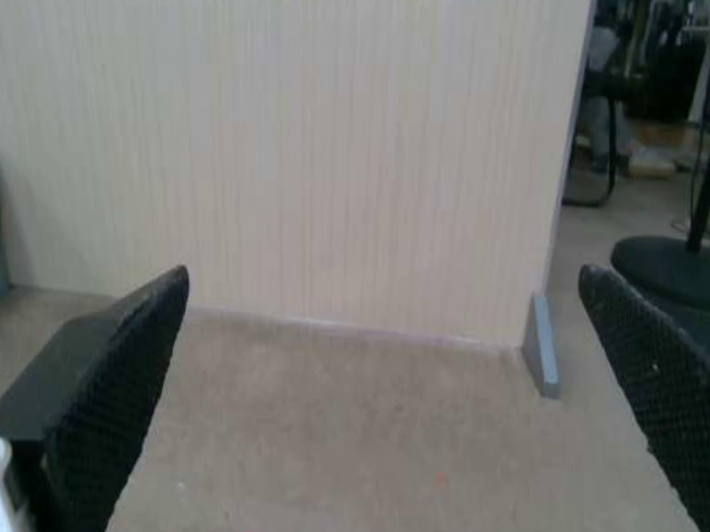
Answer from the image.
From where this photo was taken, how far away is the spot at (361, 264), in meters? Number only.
0.99
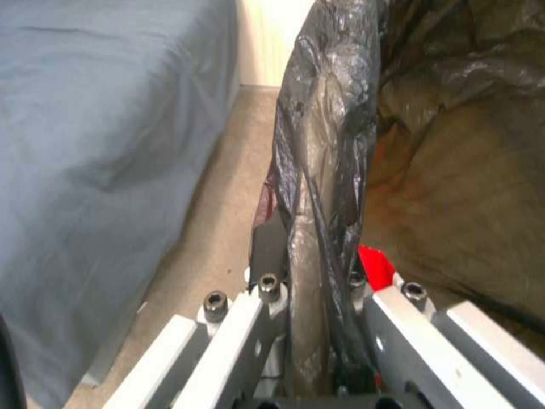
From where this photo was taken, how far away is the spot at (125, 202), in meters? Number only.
0.39
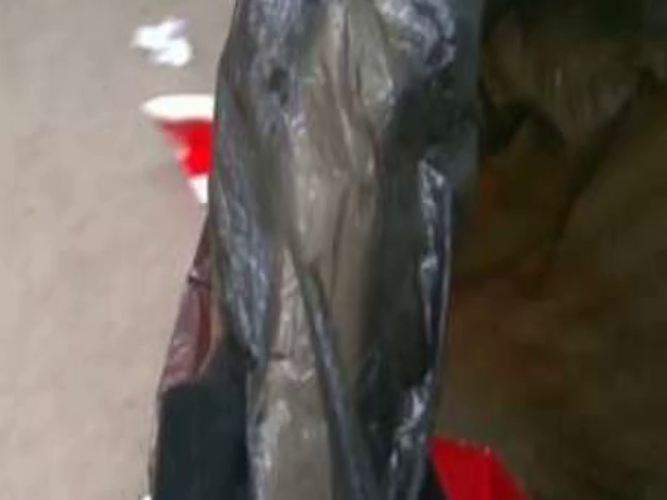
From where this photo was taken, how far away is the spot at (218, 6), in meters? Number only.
1.04
